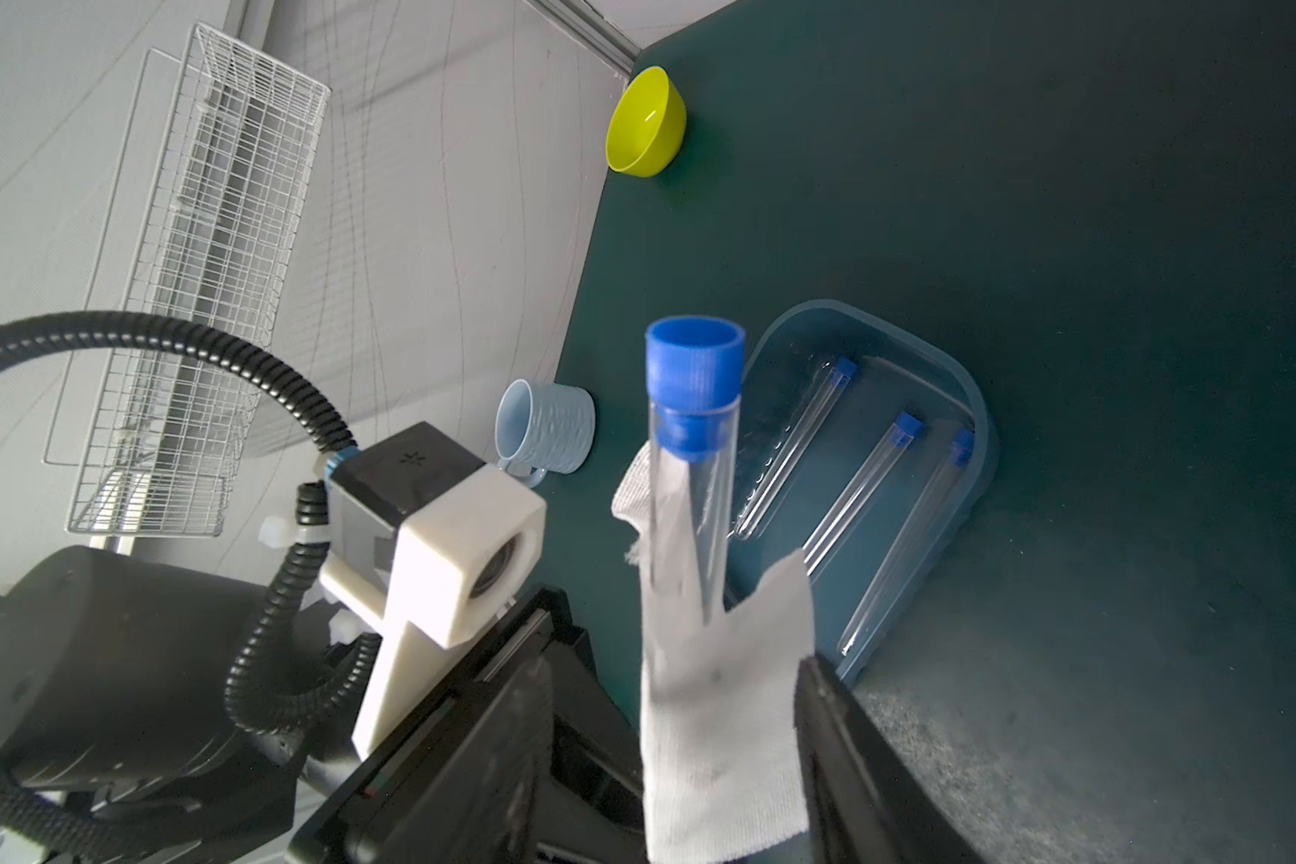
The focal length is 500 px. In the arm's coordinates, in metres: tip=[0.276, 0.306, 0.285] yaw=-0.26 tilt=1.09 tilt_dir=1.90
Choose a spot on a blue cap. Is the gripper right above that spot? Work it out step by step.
Blue cap: at (694, 346)
Where the gripper would land: (1037, 644)
Error right in the image ≈ 0.029 m (as if seen from straight overhead; perspective puts the point's pixel left of the landing spot)
Error up in the image ≈ 0.050 m
Image right, in the arm's axes = (cos(yaw), sin(yaw)) = (cos(-0.26), sin(-0.26)) = (0.966, -0.257)
Image up, in the arm's axes = (-sin(yaw), cos(yaw)) = (0.257, 0.966)
Move = error right · image right + error up · image up = 0.029 · (0.966, -0.257) + 0.050 · (0.257, 0.966) = (0.041, 0.041) m
Target = tip + move = (0.276, 0.306) + (0.041, 0.041) = (0.317, 0.347) m
Length of the move = √(0.041² + 0.041²) = 0.058 m
Lined up (within 0.02 m)? 0.058 ≥ 0.02, so no
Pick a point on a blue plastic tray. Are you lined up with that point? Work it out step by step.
Blue plastic tray: at (910, 377)
Where the gripper would land: (1037, 644)
Error right in the image ≈ -0.038 m
Error up in the image ≈ 0.153 m
Image right, in the arm's axes = (cos(yaw), sin(yaw)) = (cos(-0.26), sin(-0.26)) = (0.966, -0.257)
Image up, in the arm's axes = (-sin(yaw), cos(yaw)) = (0.257, 0.966)
Move = error right · image right + error up · image up = -0.038 · (0.966, -0.257) + 0.153 · (0.257, 0.966) = (0.003, 0.158) m
Target = tip + move = (0.276, 0.306) + (0.003, 0.158) = (0.279, 0.464) m
Length of the move = √(0.003² + 0.158²) = 0.158 m
Lined up (within 0.02 m)? 0.158 ≥ 0.02, so no
